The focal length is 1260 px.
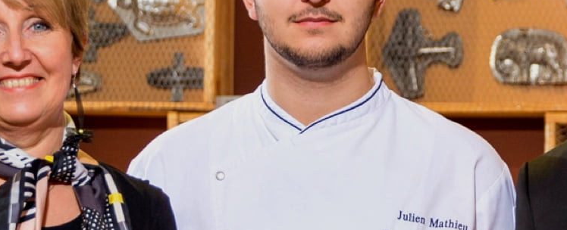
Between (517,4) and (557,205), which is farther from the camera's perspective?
(517,4)

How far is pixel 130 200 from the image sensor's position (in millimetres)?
1940

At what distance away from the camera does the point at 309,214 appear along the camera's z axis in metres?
2.09

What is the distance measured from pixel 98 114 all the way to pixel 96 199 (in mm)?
2005

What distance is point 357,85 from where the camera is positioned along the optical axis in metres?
2.15

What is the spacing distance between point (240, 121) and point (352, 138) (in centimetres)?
22

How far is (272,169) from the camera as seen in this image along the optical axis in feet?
7.02

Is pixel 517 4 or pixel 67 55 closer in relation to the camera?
pixel 67 55

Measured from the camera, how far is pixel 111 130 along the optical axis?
4058 millimetres

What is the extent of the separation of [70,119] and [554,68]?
1.62 m

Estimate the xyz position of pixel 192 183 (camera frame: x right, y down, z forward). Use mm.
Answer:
(-156, 117, 2145)

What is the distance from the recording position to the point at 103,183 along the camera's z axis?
1920mm

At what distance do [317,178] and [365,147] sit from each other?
98mm

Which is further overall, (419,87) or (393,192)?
(419,87)

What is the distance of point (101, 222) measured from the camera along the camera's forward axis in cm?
187

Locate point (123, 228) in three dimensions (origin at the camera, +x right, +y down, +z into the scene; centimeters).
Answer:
(-24, 17, 186)

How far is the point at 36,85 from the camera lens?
1.88 metres

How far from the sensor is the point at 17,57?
1.85 meters

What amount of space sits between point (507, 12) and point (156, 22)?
1.05 m

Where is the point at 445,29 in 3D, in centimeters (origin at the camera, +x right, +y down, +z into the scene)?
(48, -25, 377)

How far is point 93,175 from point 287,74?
0.40 metres
